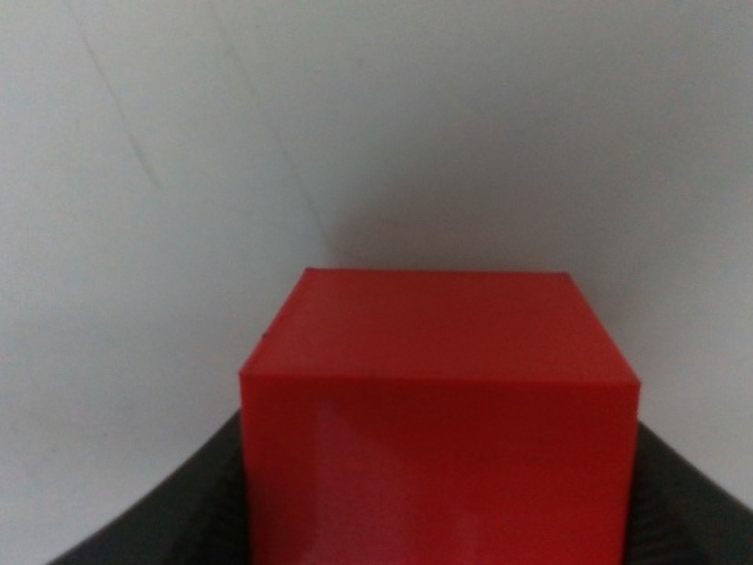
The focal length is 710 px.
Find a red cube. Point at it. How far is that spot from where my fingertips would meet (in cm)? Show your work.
Where the fingertips would meet: at (428, 470), depth ~ 11.9 cm
Red cube: at (435, 416), depth ~ 9.3 cm
Ahead = object depth - fingertip depth = 9.3 - 11.9 = -2.6 cm
Right of the fingertips ~ -0.1 cm
Down from the fingertips ~ -1.4 cm
Straight-line distance = sqrt(ahead**2 + right**2 + down**2) = sqrt((-2.6)**2 + (-0.1)**2 + (-1.4)**2) = 3.0 cm
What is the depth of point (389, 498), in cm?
9.7
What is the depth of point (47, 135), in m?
0.138
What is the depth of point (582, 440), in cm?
9.3
